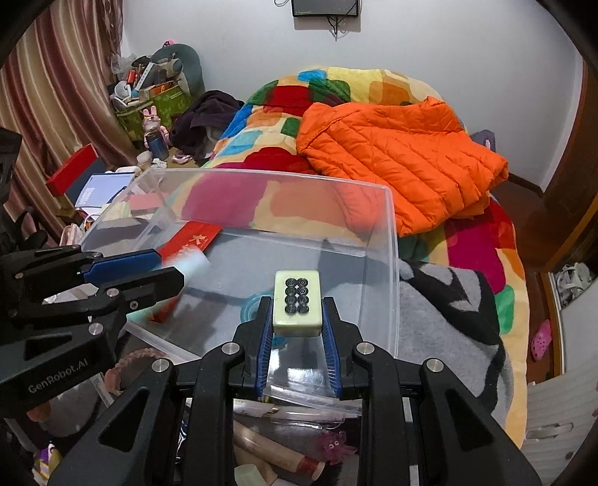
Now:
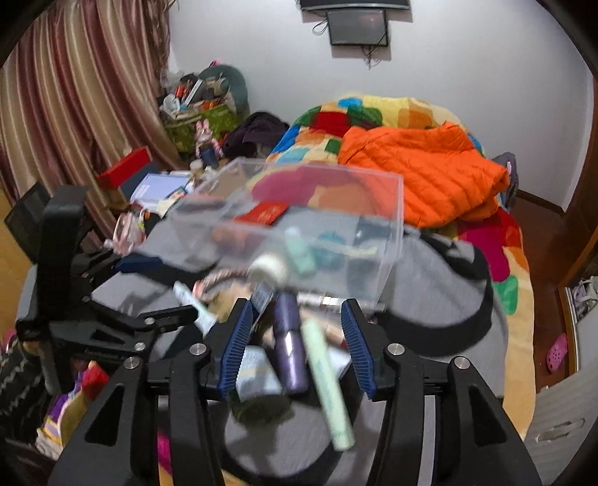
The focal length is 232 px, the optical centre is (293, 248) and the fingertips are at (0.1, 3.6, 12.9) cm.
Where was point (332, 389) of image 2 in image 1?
out of view
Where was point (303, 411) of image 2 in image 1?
out of view
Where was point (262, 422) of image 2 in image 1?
out of view
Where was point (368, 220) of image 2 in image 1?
[336, 246]
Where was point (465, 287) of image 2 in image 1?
[468, 348]
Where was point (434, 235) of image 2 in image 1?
[429, 267]
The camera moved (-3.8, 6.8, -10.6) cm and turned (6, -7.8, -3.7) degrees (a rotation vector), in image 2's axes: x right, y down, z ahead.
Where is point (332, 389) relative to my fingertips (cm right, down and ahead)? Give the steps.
Match in image 1: out of view, so can't triangulate
Depth ≈ 14.2 cm
Right of the camera ≈ 2.8 cm
Down from the camera ≈ 10.1 cm
From the fingertips = (right, down, depth) - fingertips = (2.8, 10.1, 14.2) - (0.1, 3.6, 12.9) = (2.7, 6.5, 1.3) cm
Would closing now pinch that exact spot? no
